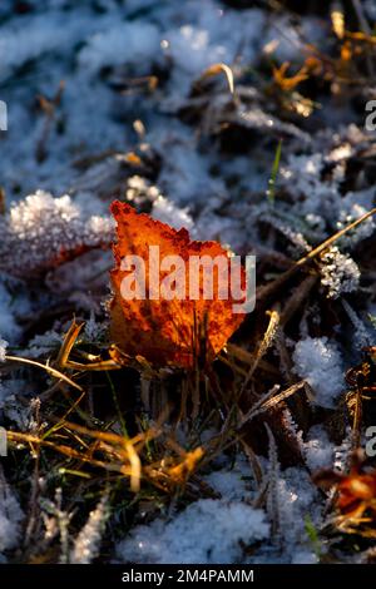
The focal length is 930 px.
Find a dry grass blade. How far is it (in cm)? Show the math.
Position in the image: (263, 346)
Endpoints: (240, 395), (277, 311)
Apparent size = √((277 - 240)² + (395 - 311)²) = 92 px
Real size ≈ 2.3 cm
Depth = focal length × real size / apparent size = 930 × 2.3 / 92 = 23.2 cm
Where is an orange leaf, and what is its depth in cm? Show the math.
Position in the image: (163, 315)
Endpoints: (128, 204), (193, 365)
Apparent size = √((193 - 128)² + (365 - 204)²) = 174 px
Real size ≈ 4.2 cm
Depth = focal length × real size / apparent size = 930 × 4.2 / 174 = 22.4 cm
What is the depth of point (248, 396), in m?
0.23
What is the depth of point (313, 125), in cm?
31.2
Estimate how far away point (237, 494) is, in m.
0.22
